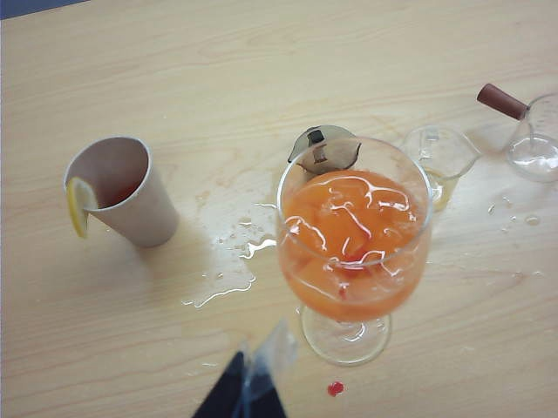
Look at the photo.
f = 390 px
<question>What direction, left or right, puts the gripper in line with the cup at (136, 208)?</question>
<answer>For the cup at (136, 208), it's left.</answer>
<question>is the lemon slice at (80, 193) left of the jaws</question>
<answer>Yep</answer>
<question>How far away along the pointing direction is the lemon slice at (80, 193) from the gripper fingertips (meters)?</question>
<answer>0.206 m along the approach axis.</answer>
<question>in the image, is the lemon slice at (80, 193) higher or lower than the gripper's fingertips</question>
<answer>In the image, the lemon slice at (80, 193) appears higher than the gripper's fingertips.</answer>
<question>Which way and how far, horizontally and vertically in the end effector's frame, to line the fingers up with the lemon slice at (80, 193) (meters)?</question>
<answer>Go 0.150 m to the left and 0.057 m down.</answer>
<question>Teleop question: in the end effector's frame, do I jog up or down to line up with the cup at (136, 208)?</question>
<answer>To aim directly at the cup at (136, 208), the end effector must shift, in its own frame, down.</answer>
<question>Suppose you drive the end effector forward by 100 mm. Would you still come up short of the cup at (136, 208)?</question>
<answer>Yep</answer>
